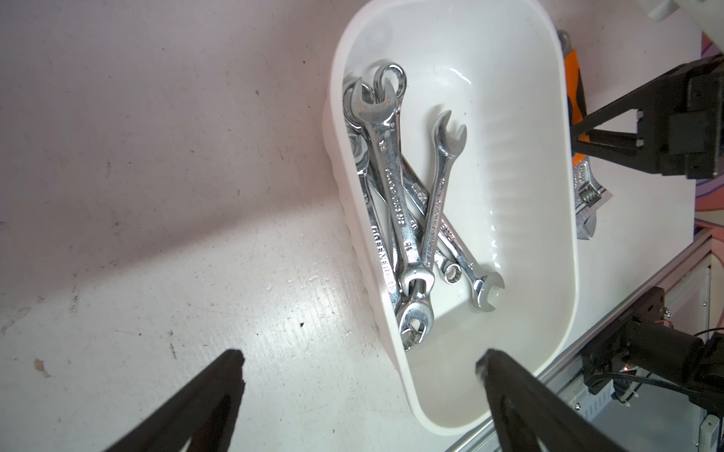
How far to the side of the end effector does the wrench seen at (375,115) lie?
Answer:
0.9 centimeters to the right
Looking down the gripper's axis, how far ahead of the tips is the wrench seen at (375,115)?
Options: 4.4 centimeters | 2.7 centimeters | 7.3 centimeters | 12.1 centimeters
Answer:
12.1 centimeters
up/down in my cam frame to face the wrench seen at (375,115)
Options: down | up
Answer:
up
